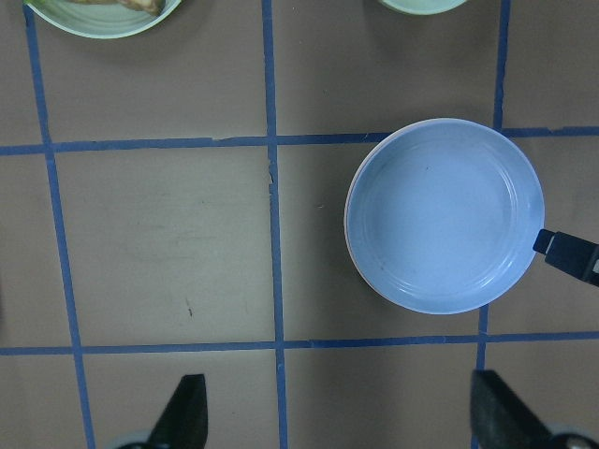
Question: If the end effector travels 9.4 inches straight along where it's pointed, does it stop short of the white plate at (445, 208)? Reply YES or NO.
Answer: YES

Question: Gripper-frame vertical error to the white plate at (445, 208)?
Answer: 1.6 inches up

